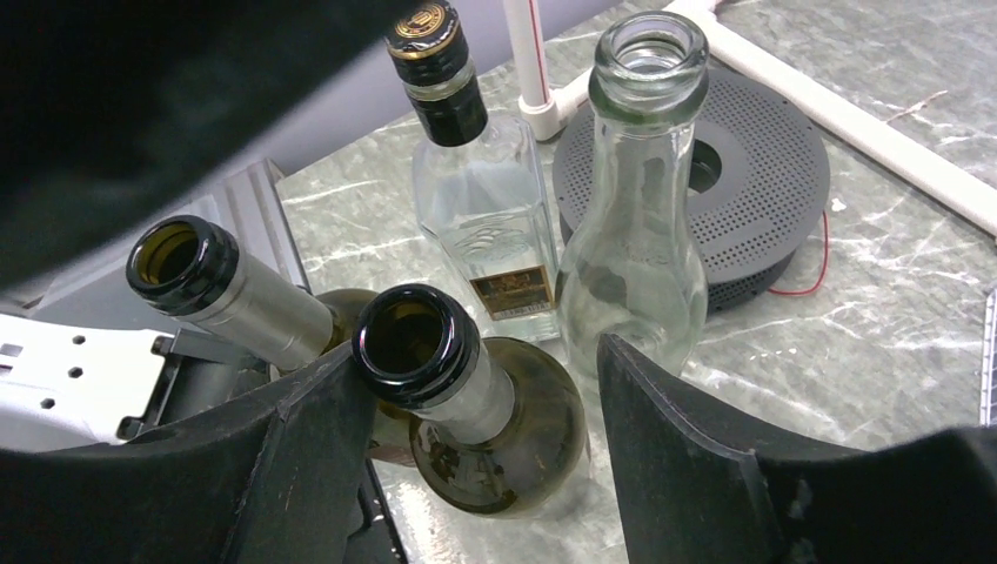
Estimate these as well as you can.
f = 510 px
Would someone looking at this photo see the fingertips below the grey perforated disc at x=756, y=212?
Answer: yes
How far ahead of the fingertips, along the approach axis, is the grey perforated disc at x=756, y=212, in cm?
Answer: approx. 18.7 cm
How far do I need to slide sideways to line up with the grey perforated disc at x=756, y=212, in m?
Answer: 0.181 m to the right
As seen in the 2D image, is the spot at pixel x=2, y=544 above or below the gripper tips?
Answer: below
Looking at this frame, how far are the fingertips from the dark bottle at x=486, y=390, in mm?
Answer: approx. 14 mm
